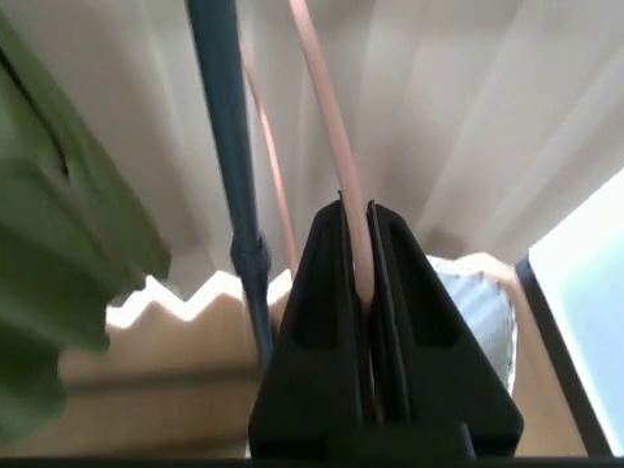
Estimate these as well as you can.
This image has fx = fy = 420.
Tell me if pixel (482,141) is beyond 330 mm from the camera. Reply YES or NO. YES
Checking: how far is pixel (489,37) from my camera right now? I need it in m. around 0.571 m
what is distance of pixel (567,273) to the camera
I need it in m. around 1.037 m
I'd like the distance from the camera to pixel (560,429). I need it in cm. around 105.0 cm
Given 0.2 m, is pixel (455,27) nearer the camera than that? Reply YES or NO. NO
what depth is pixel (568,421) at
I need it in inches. around 41.7 in
